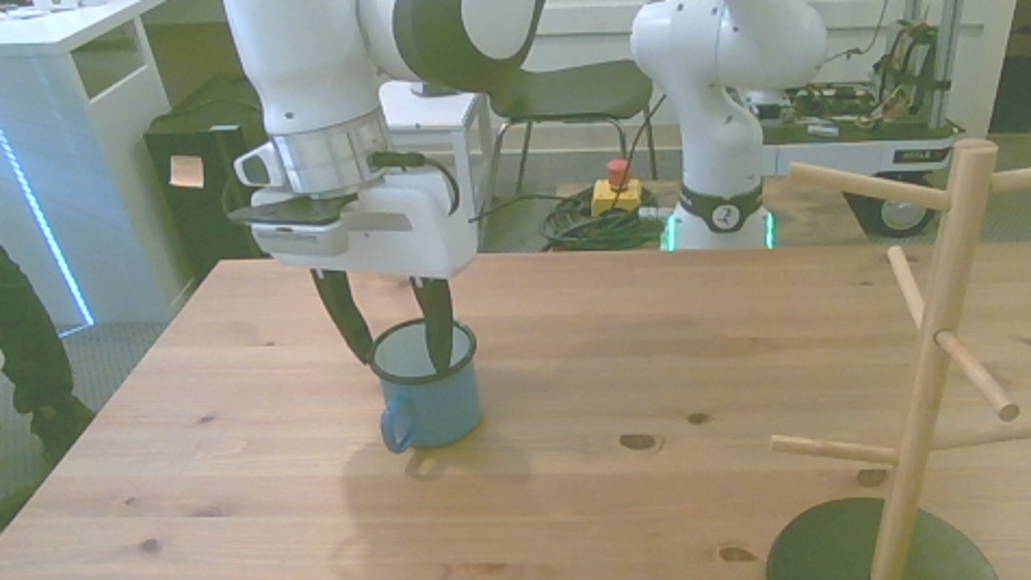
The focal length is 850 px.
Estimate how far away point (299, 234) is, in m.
0.699
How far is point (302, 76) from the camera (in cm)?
59.0
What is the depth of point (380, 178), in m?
0.643
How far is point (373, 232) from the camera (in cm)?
65.9
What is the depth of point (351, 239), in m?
0.673
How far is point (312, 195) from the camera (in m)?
0.649
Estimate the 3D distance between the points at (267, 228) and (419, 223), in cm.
16.6
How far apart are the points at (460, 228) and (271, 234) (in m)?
0.184
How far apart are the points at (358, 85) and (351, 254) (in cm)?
13.6
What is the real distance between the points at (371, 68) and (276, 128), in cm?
8.6
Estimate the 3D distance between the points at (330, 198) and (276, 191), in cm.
5.7
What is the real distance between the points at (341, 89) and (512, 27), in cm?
13.1
